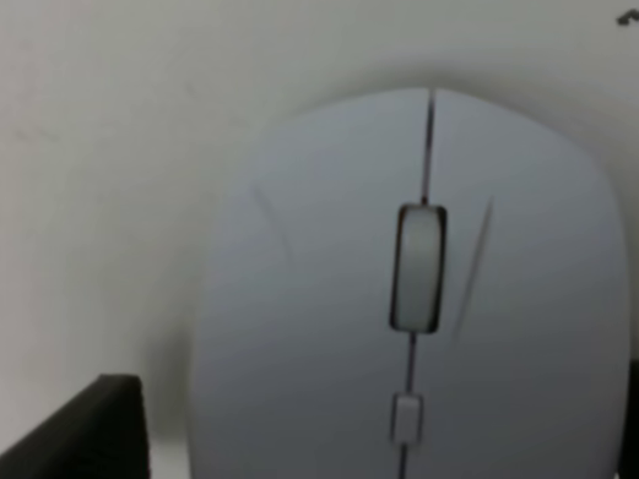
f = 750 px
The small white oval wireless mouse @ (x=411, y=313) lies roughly 2.8 cm from the fingertips.
